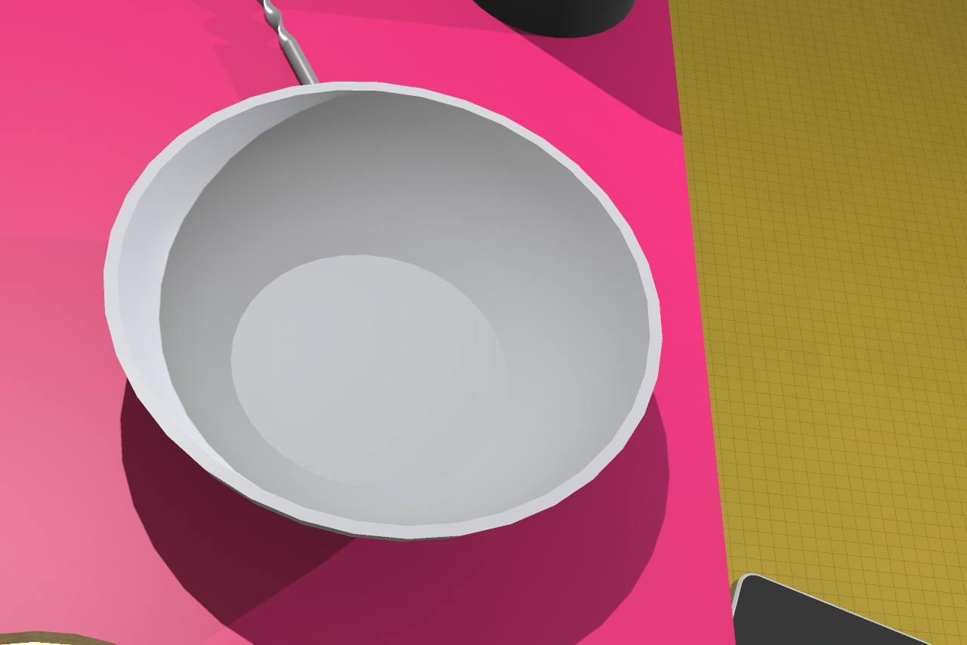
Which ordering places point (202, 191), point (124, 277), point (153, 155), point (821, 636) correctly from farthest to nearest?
point (821, 636) > point (153, 155) > point (202, 191) > point (124, 277)

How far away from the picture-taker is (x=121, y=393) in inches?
14.16

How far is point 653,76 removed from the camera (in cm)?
46.0

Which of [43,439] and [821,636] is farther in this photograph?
[821,636]

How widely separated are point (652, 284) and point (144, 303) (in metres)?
0.12

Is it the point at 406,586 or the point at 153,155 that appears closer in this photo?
the point at 406,586

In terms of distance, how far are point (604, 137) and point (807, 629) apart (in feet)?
1.46

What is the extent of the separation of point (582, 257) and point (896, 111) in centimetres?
75.3

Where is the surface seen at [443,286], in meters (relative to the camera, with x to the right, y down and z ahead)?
(-0.010, -0.009, 0.392)

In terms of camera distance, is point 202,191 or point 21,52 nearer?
point 202,191

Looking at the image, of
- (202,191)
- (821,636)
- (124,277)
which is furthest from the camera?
(821,636)

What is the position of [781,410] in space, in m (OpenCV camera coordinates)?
(0.176, 0.052, 0.898)

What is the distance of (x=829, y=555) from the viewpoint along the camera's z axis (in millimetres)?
846

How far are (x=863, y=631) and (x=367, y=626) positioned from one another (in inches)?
21.09

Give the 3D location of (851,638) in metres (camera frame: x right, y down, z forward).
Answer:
(0.195, 0.168, 0.808)

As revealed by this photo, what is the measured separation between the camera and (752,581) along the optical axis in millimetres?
817

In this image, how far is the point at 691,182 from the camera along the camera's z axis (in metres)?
0.99

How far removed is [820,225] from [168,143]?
2.163ft

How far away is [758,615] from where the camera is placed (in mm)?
805

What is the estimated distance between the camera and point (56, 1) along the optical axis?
1.404 feet

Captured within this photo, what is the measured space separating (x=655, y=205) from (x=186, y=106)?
133 millimetres

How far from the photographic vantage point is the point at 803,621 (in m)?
0.81

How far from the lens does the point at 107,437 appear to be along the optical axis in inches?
13.87
